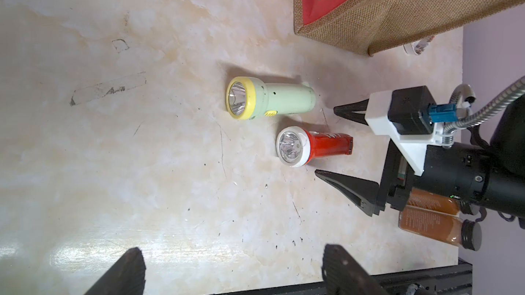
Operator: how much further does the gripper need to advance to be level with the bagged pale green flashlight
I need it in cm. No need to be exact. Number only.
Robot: 18
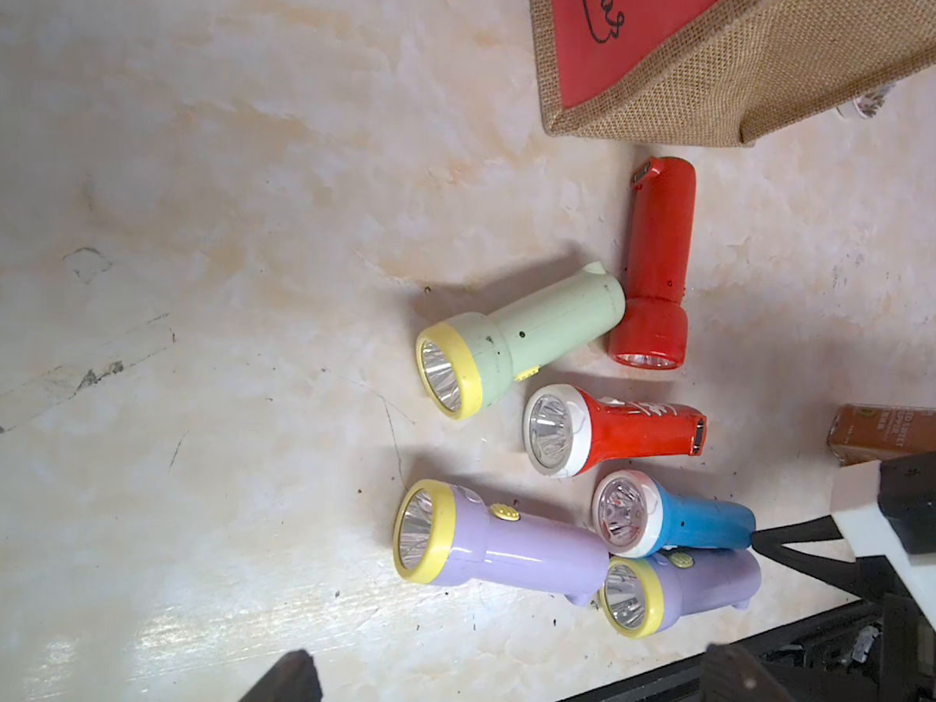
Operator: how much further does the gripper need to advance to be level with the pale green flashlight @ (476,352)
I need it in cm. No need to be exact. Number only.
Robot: 16
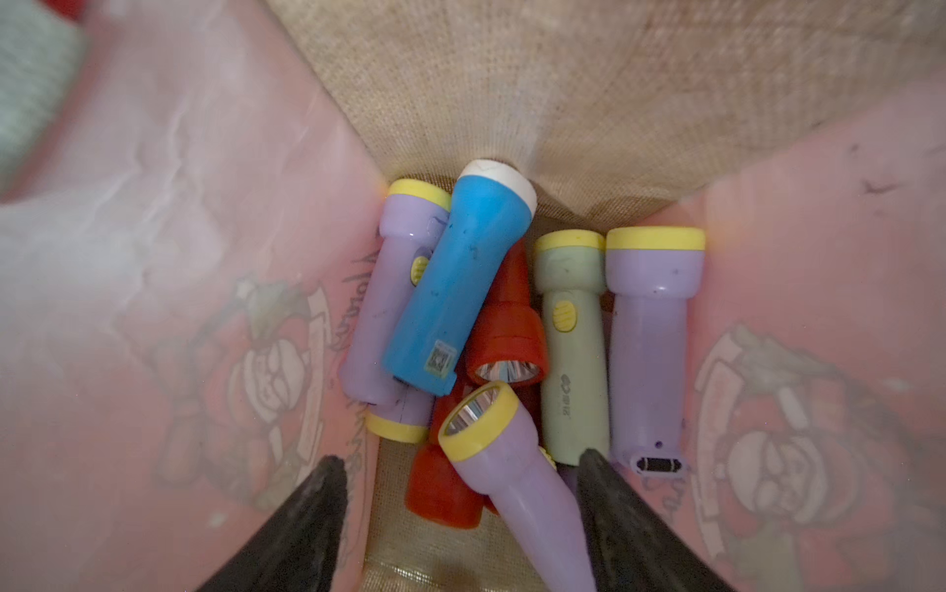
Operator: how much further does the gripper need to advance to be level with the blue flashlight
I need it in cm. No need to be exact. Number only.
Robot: 10
